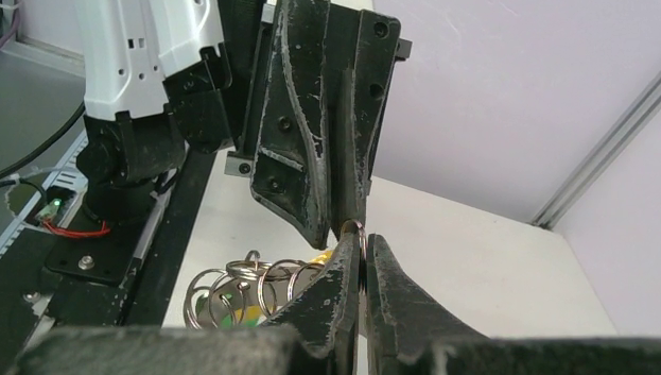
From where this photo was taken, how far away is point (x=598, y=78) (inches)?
approximately 30.2 inches
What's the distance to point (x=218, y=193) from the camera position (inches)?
approximately 25.2 inches
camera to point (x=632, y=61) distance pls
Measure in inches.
approximately 29.4 inches
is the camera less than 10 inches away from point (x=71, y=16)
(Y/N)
N
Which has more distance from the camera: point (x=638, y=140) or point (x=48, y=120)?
point (x=638, y=140)
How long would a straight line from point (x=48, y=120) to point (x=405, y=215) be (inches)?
approximately 20.8 inches
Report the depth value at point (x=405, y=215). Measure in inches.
approximately 30.0 inches
